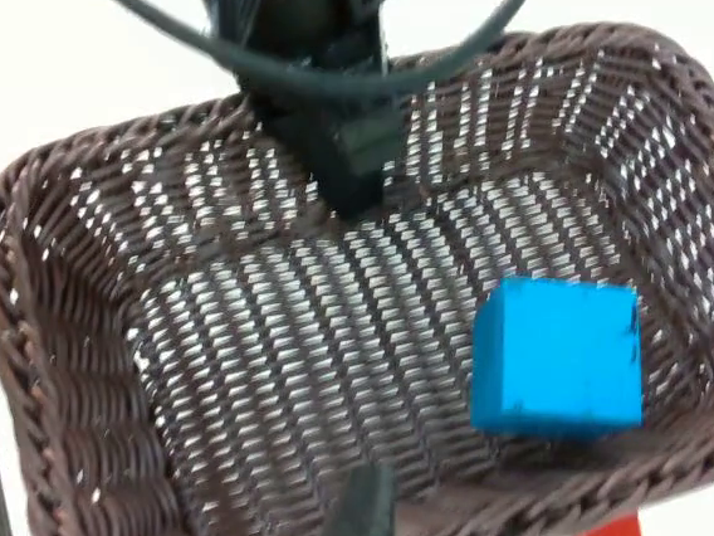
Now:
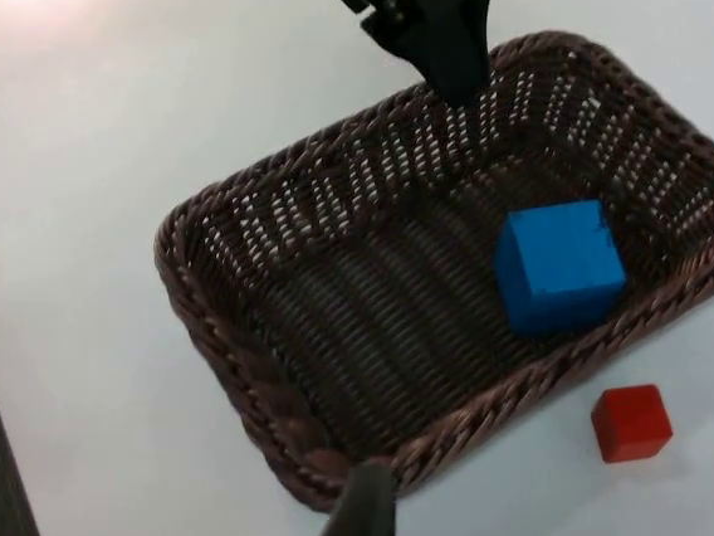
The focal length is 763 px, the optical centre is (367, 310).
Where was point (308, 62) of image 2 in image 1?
hidden
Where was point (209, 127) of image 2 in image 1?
hidden
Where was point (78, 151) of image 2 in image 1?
hidden
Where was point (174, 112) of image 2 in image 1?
hidden
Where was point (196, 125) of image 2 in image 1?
hidden
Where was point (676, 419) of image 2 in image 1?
[653, 532]
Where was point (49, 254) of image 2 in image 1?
hidden
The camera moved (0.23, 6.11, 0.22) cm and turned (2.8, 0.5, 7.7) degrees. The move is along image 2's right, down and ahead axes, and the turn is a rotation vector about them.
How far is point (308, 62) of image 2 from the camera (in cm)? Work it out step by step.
In image 1: hidden, so can't triangulate
Depth by eye ≈ 55.2 cm
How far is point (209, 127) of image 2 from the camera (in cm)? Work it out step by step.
In image 1: hidden, so can't triangulate
Depth by eye ≈ 51.9 cm
